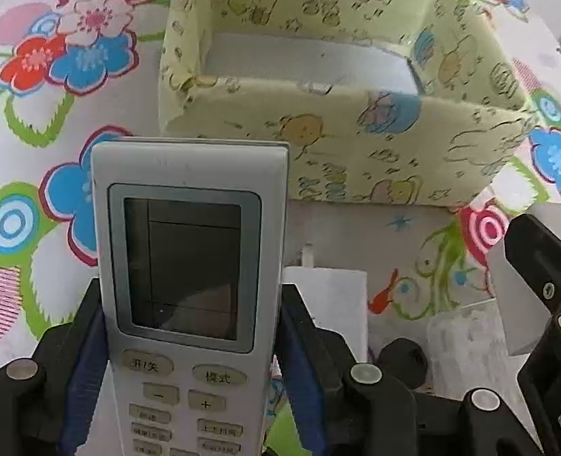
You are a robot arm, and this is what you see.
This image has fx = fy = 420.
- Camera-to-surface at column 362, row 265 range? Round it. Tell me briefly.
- Somewhere near 10 inches.
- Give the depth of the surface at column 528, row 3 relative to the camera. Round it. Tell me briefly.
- About 18 inches from the camera.
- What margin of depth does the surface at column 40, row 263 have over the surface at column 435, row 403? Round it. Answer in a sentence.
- My estimate is 5 inches.
